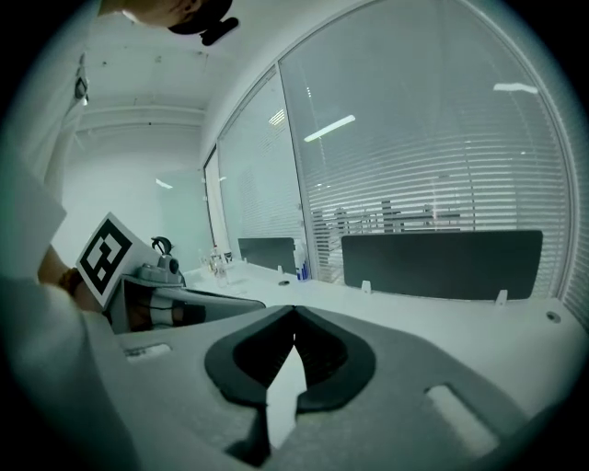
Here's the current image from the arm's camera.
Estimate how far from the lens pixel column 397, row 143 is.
roughly 39.2 centimetres
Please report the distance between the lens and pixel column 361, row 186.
roughly 52.8 centimetres
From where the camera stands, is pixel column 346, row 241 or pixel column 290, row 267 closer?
pixel column 346, row 241
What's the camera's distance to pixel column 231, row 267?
roughly 119.7 centimetres
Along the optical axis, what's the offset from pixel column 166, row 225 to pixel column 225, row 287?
roughly -99.3 centimetres
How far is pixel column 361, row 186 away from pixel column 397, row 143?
roughly 22.3 centimetres
